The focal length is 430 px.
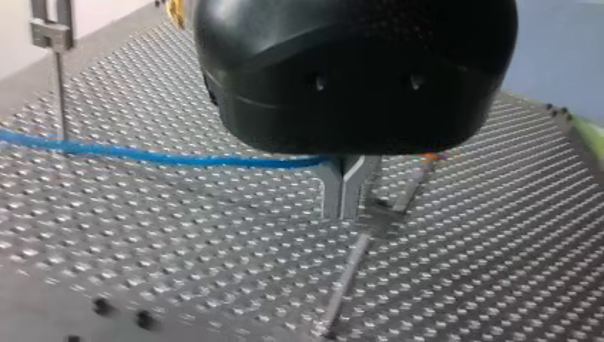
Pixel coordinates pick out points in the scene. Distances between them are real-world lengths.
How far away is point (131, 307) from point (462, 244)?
12.45 inches

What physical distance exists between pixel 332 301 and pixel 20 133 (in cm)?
34.7

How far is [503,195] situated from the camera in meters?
0.537

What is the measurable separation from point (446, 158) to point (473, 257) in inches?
7.30

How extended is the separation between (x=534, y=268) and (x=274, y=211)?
0.269 m

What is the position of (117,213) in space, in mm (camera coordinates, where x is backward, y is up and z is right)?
(-373, -25, -162)

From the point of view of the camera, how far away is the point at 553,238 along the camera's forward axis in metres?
0.488

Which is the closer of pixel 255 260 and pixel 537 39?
pixel 255 260

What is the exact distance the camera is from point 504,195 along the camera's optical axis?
1.764ft

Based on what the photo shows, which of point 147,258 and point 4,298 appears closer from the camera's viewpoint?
point 4,298

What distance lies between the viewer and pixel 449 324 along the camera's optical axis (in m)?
0.358

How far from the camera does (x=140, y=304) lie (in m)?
0.309

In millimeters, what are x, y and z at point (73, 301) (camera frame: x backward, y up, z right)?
(-299, -80, -161)

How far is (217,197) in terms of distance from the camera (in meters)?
0.418

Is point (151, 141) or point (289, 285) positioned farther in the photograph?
point (151, 141)

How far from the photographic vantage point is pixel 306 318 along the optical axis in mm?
332

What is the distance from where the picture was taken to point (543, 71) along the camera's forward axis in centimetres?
88.0

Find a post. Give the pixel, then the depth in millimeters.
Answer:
[60,86], 382 millimeters
